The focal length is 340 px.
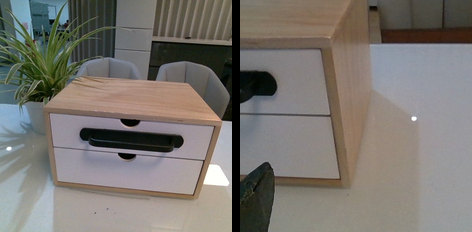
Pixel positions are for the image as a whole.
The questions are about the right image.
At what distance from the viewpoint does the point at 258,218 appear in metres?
0.092

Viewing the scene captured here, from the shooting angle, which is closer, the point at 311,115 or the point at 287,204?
the point at 311,115

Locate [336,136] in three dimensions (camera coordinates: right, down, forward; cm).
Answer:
(-2.3, 2.4, 40.2)

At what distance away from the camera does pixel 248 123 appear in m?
0.407

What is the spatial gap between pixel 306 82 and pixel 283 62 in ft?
0.101

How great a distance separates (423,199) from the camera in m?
0.443

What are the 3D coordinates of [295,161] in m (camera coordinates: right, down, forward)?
(-0.076, 0.057, 0.438)

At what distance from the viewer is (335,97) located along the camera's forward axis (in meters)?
0.368

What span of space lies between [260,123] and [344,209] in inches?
5.94

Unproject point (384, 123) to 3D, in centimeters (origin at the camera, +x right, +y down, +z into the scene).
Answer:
(5.0, 1.4, 59.0)

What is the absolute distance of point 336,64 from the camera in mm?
354

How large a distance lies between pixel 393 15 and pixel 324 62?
0.875 meters

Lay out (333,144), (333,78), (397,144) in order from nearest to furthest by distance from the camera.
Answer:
(333,78), (333,144), (397,144)

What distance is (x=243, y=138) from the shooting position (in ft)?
1.392

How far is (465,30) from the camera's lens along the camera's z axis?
1142mm

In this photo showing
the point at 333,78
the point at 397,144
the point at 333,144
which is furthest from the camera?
the point at 397,144

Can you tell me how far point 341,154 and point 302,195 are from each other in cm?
8.7

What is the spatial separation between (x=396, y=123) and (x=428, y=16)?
72.8 cm

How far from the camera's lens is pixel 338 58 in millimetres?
362

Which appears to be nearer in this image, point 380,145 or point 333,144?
point 333,144

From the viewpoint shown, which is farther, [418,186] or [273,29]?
[418,186]

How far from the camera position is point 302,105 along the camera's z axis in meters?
0.381

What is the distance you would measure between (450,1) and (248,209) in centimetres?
121.7
